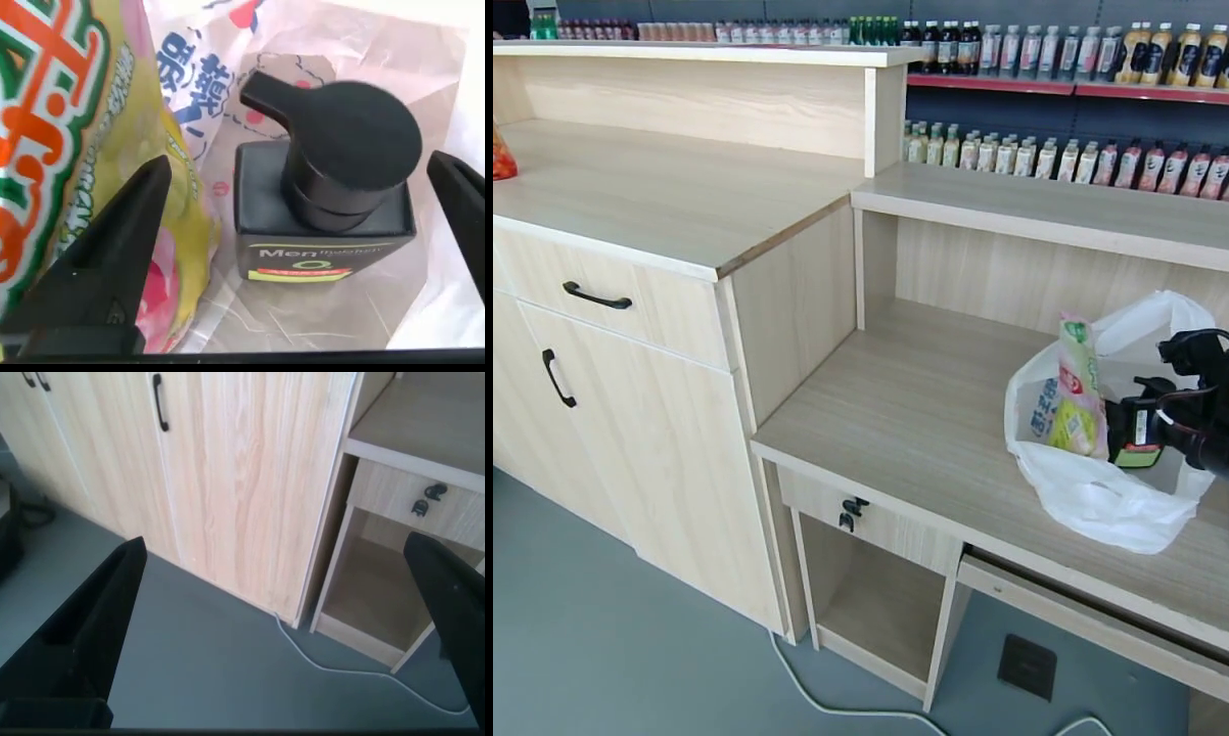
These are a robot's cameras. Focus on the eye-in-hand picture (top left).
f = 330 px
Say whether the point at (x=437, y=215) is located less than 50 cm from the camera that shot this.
Yep
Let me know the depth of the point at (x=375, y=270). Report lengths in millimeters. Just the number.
204
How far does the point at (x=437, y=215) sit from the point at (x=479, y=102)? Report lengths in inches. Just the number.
4.6
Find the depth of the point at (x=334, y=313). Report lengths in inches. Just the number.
7.8
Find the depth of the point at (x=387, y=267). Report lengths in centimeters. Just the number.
20.2
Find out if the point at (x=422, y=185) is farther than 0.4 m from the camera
Nope
